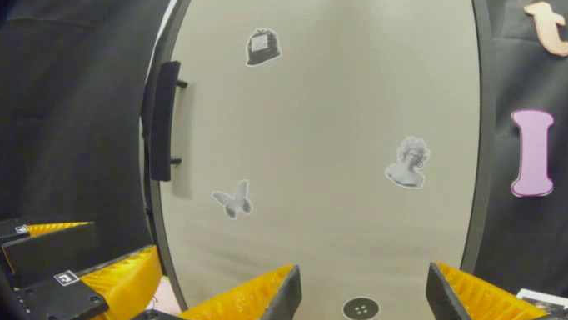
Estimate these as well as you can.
Q1. Find the distance between the surface at (496, 267) and the camera. (Unit: millimeters) Leave out the unit.
A1. 599

Q2. So how much further back is the surface at (194, 184) than the surface at (417, 70), then? (Unit: millimeters) Leave out the unit.
A2. 85

Q3. Which is farther from the spot the photo was taken from, the surface at (171, 206) or the surface at (520, 236)?
A3. surface at (520, 236)

Q4. the depth at the surface at (543, 135)? (Unit: millimeters) Leave out the unit.
A4. 531

Q5. The surface at (547, 193) closer than 300 millimetres to the lens? Return a boolean.
A5. false

